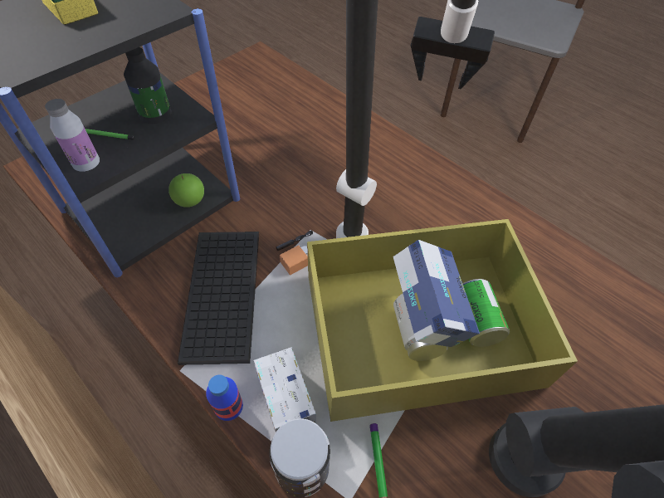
What's the z-distance of the box at pixel <284, 388> from the camera? Answer: 77 centimetres
which is nearer, the jar at pixel <300, 457> or the bottle at pixel <146, 88> Answer: the jar
Can you measure the jar at pixel <300, 457> to the bottle at pixel <146, 88>? Answer: 68 centimetres
